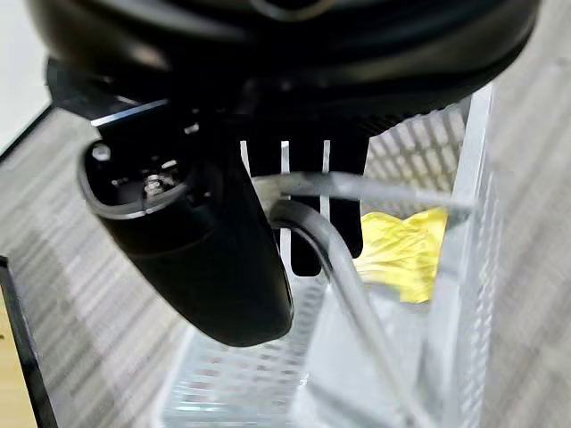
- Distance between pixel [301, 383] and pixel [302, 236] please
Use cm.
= 35.8
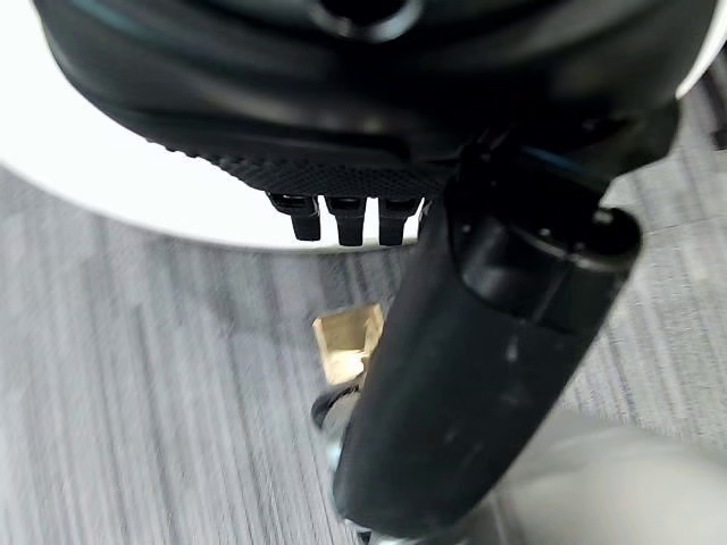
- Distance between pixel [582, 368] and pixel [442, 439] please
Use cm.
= 67.6
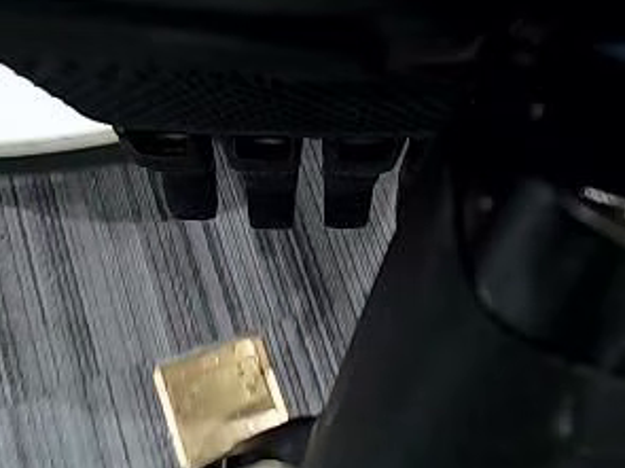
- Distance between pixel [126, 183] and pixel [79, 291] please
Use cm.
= 13.1
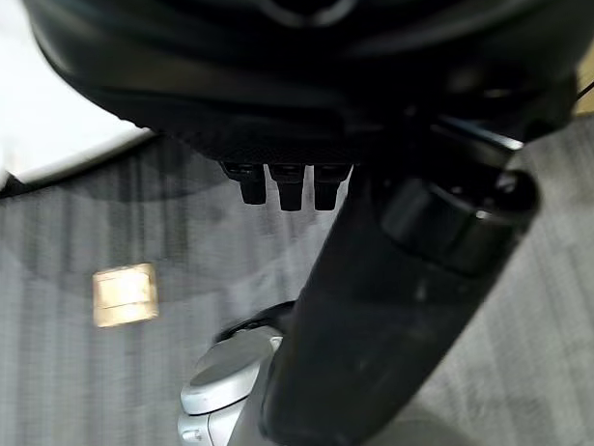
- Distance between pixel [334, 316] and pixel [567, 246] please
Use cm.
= 81.2
